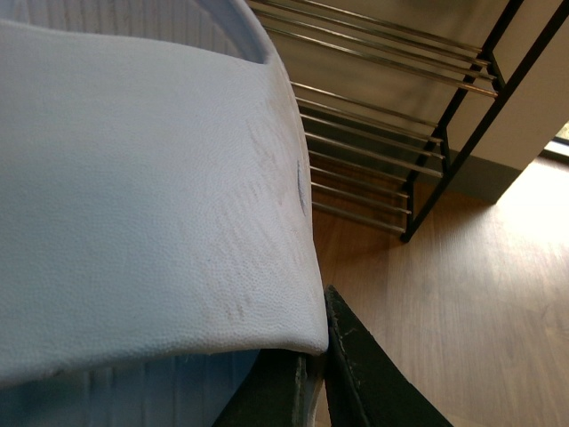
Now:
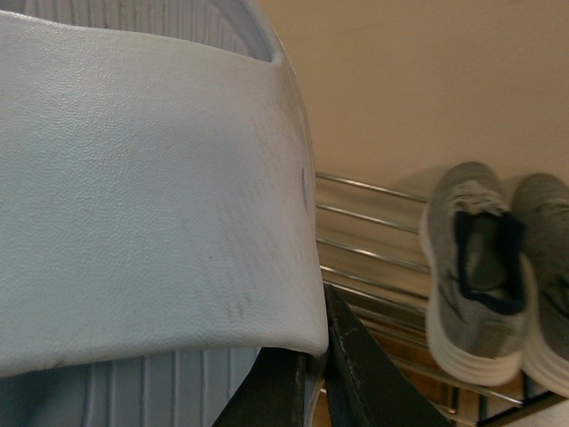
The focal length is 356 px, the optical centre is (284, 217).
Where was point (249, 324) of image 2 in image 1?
moved
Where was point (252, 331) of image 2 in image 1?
moved
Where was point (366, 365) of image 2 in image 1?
on the gripper
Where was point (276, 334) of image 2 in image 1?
moved
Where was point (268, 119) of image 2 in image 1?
moved
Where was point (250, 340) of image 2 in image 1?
moved
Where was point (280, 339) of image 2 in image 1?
moved
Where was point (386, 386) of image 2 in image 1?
on the gripper
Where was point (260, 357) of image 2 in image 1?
on the gripper
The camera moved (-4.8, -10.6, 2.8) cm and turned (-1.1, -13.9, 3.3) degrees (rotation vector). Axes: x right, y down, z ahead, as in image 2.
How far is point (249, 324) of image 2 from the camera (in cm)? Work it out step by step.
Same point in image 1: it moved, so can't triangulate
Estimated depth ~ 6.5 cm
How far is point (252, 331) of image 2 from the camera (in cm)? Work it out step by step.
Same point in image 1: it moved, so can't triangulate
Estimated depth ~ 6.5 cm
